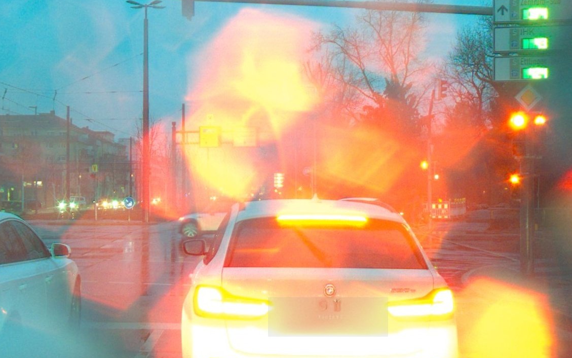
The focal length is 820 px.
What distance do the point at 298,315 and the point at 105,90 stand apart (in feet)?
134

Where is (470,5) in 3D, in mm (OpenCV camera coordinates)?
(3695, -3309, 16561)

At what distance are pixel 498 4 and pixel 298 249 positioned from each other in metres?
12.9

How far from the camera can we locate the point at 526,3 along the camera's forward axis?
16449mm

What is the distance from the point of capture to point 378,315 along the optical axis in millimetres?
4840

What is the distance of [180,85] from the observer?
68.7 m

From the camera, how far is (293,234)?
4.92 metres

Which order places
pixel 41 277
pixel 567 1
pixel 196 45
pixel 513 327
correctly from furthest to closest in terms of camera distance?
pixel 196 45 → pixel 567 1 → pixel 41 277 → pixel 513 327

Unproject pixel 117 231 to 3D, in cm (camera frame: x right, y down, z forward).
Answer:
(-916, 275, 4423)

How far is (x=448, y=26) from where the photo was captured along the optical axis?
1663 cm

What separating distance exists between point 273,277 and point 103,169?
44.9 meters

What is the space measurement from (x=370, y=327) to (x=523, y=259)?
996mm

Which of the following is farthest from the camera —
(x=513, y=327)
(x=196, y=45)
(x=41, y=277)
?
(x=196, y=45)

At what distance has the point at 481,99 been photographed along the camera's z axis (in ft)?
54.9

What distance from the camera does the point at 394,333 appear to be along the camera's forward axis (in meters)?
4.86

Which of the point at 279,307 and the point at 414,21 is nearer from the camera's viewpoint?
the point at 279,307

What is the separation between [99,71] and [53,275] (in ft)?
139

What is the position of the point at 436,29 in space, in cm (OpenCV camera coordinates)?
(305, -288, 1672)

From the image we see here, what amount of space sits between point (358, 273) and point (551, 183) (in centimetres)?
7720

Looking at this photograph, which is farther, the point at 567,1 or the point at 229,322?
the point at 567,1

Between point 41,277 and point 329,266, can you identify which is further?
point 41,277

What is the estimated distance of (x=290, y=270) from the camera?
488cm

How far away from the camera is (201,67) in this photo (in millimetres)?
68688
